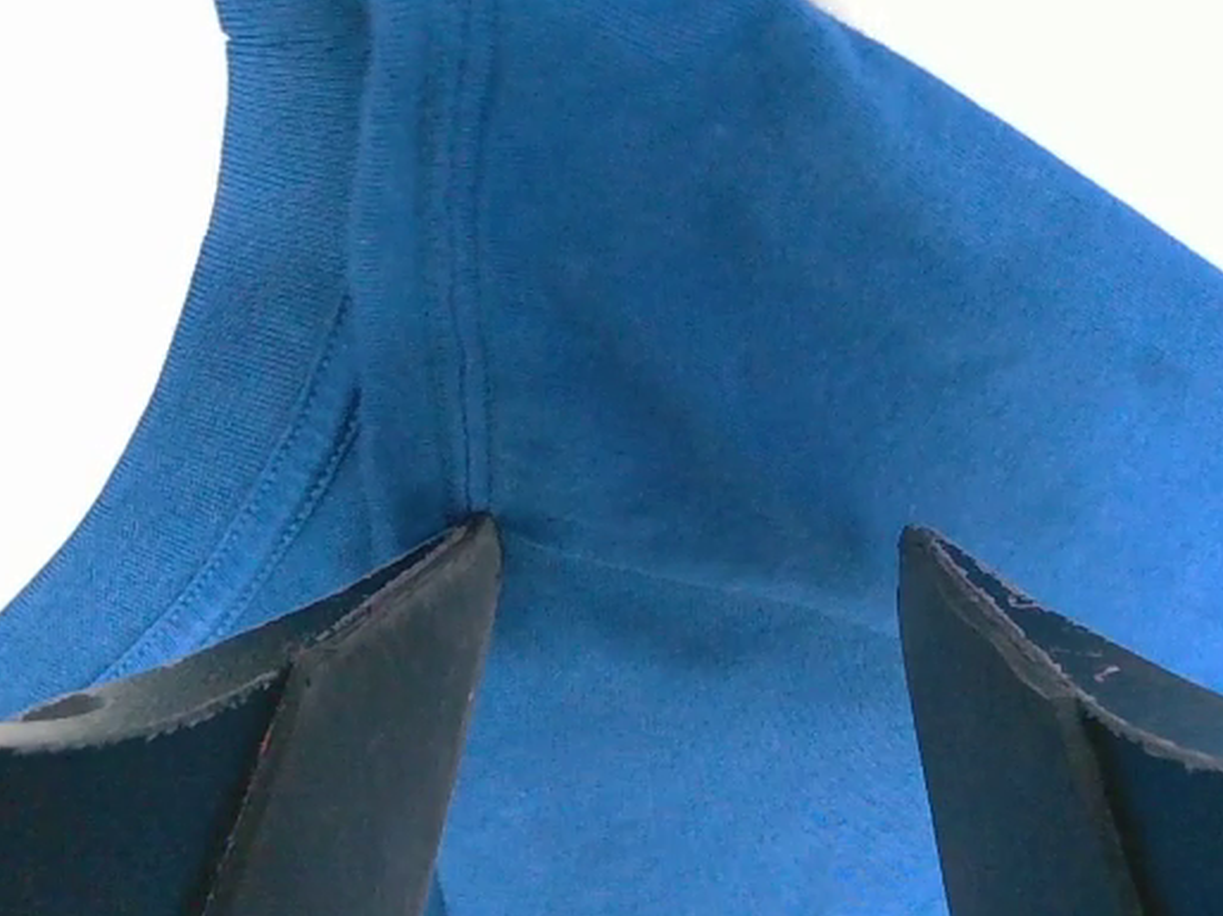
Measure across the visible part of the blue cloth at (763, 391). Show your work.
Physical size ≈ 16.7 cm
Endpoints: (434, 899), (956, 95)
Apparent size = sqrt((956 - 434)^2 + (899 - 95)^2) = 959 px
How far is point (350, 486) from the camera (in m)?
0.139
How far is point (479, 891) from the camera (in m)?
0.173
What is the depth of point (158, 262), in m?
0.123
